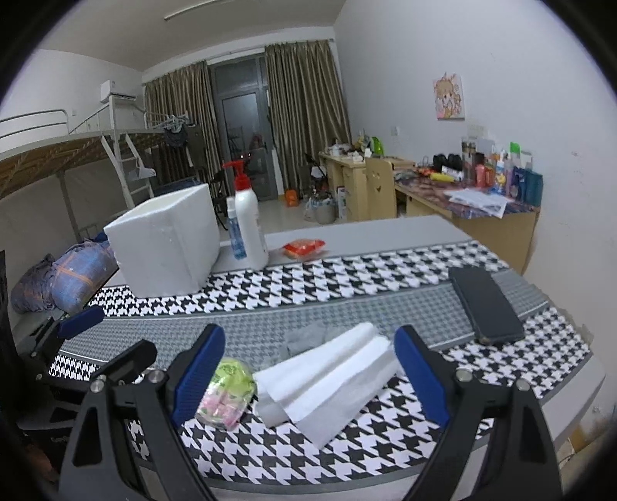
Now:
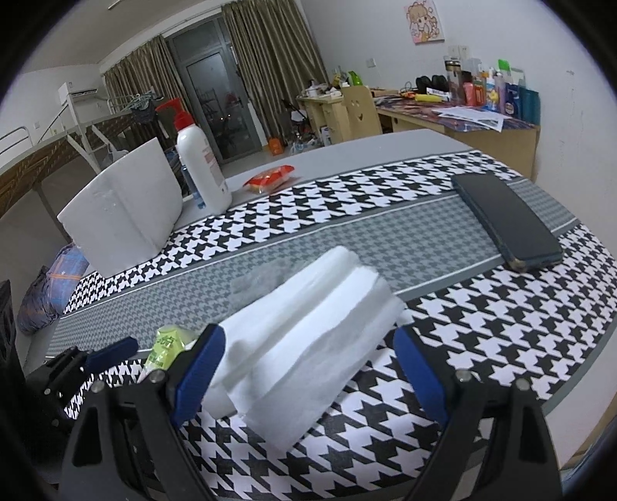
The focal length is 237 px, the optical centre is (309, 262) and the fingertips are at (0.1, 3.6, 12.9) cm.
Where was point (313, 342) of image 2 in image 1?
[349, 378]
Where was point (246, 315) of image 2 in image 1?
[303, 358]
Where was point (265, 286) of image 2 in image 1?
[314, 340]
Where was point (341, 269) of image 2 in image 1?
[367, 337]
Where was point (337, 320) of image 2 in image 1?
[364, 366]
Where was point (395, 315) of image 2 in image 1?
[395, 368]
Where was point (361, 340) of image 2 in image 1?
[376, 380]
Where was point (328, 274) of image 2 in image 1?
[359, 339]
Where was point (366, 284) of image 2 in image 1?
[383, 347]
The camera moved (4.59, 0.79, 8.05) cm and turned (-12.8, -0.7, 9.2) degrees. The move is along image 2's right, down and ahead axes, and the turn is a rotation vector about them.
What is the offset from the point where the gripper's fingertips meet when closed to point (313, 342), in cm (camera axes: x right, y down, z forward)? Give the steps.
In image 1: (349, 378)
Lens distortion: too large to triangulate
Estimated depth ≈ 11.2 cm
Right of the camera = (x − centre x) × depth / focal length = (313 − 309) × 11.2 / 237 = 0.2 cm
Down from the camera = (y − centre y) × depth / focal length = (342 − 262) × 11.2 / 237 = 3.8 cm
From the fingertips = (right, down, depth) − fingertips = (0.2, 3.8, 11.2) − (0.1, 3.6, 12.9) = (0.1, 0.2, -1.7) cm
Between the fingers? yes
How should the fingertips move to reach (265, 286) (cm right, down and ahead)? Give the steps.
In image 1: (314, 340)
Lens distortion: small
Corrected for the turn = (314, 340) rotated by (12.8, 0.7, -9.2) degrees = (324, 283)
Parallax in x = 324 − 265 = 59 px
Pixels from centre = 324 − 309 = 15 px
Depth = (focal length × move right − pixels from centre × move ahead) / parallax = (237 × 4.59 − 15 × 8.05) / 59 = (1087.83 − 120.75) / 59 = 967.08 / 59 = 16.4 cm
Right of the camera = (x − centre x) × depth / focal length = (265 − 309) × 16.4 / 237 = -3.0 cm
Down from the camera = (y − centre y) × depth / focal length = (286 − 262) × 16.4 / 237 = 1.7 cm
From the fingertips = (right, down, depth) − fingertips = (-3.0, 1.7, 16.4) − (0.1, 3.6, 12.9) = (-3.1, -1.9, 3.5) cm
Between the fingers? no
